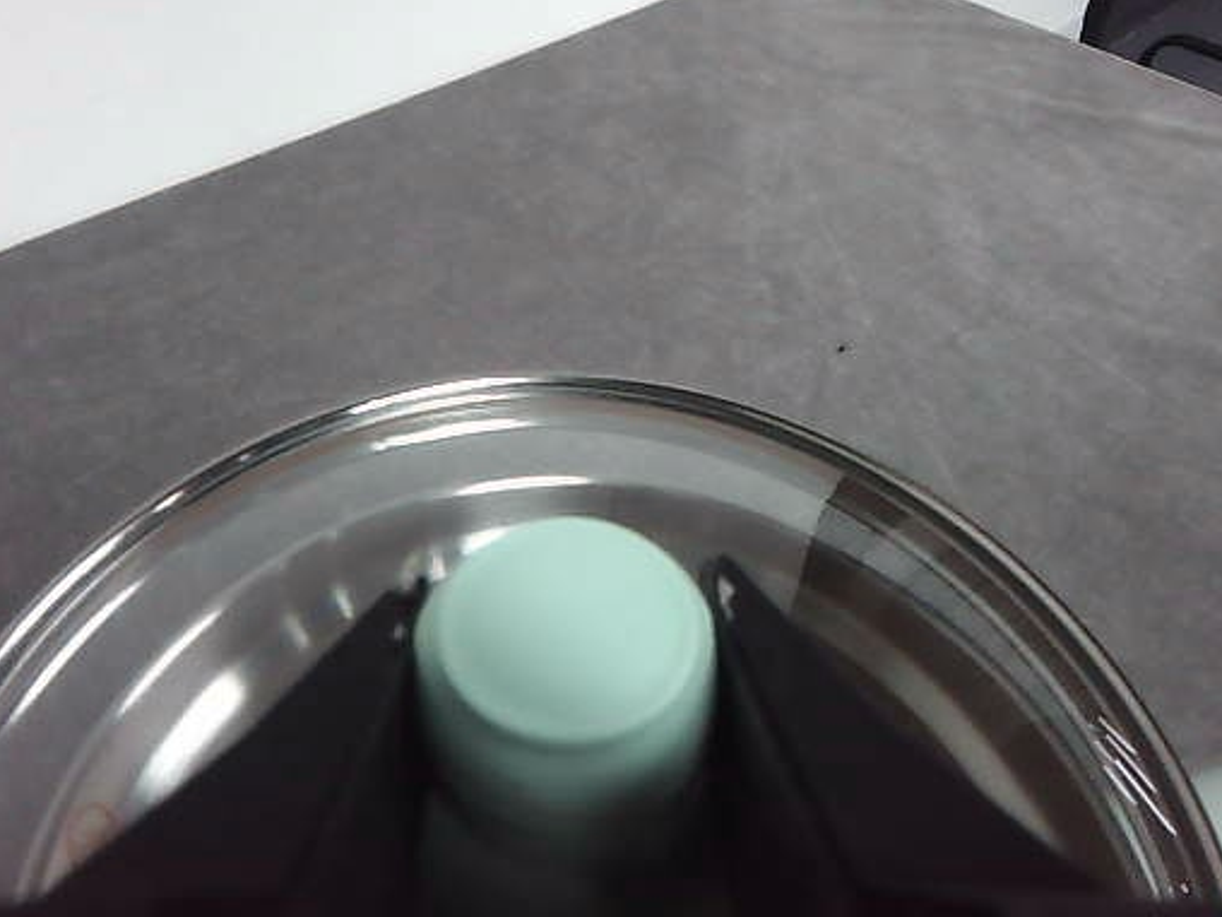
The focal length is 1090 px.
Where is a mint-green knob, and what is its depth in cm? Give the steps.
Pixel: (566, 639)
Edge pixels: (565, 518), (565, 848)
Span in pixels = 848 - 518 = 330 px
True span ≈ 3.0 cm
Depth = focal length * true span / span in pixels = 1090 * 3.0 / 330 = 9.9 cm
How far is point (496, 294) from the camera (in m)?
0.483
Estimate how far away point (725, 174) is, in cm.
57.0
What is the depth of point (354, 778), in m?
0.083
